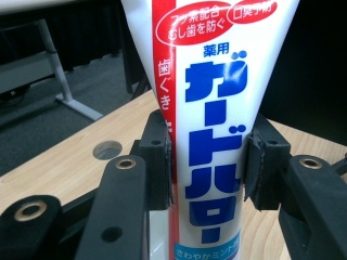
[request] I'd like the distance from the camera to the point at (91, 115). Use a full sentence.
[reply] The z-distance from the camera to the point at (91, 115) is 162.2 centimeters.
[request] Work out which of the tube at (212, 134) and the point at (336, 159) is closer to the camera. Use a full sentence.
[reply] The tube at (212, 134) and the point at (336, 159) differ in depth, and the closer of them is the tube at (212, 134).
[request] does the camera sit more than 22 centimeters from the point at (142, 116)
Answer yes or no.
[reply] Yes
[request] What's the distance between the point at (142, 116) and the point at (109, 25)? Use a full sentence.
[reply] The vector from the point at (142, 116) to the point at (109, 25) has a length of 215.7 centimeters.
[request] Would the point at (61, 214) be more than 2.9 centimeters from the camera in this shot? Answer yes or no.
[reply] Yes
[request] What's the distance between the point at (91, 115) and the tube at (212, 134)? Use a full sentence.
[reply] The vector from the point at (91, 115) to the tube at (212, 134) has a length of 163.8 centimeters.
